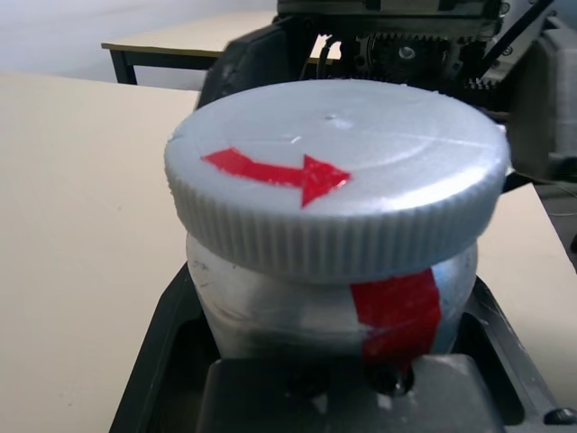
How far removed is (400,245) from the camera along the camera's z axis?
0.055 m

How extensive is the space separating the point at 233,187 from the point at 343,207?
0.060 feet

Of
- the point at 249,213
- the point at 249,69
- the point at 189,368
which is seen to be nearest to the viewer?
the point at 249,213

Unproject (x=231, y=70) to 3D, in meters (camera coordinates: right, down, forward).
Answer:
(-0.017, -0.044, 0.105)

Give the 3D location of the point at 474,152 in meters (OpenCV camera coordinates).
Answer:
(0.032, -0.012, 0.061)

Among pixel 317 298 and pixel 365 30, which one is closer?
pixel 317 298

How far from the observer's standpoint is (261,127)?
2.86 inches

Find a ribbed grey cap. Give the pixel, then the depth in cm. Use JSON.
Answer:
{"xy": [334, 172], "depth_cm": 5.9}

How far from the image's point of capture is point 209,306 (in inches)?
2.85

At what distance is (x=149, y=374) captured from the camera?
71 millimetres

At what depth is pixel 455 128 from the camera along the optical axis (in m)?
0.068

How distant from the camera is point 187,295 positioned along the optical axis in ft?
0.285

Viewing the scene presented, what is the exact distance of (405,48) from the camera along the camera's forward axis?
0.456ft

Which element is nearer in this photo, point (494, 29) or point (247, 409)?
point (247, 409)

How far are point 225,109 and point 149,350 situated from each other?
0.181 feet

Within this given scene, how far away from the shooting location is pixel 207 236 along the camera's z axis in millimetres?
62

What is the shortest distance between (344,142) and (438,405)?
4.7 cm

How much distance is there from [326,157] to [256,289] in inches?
1.05
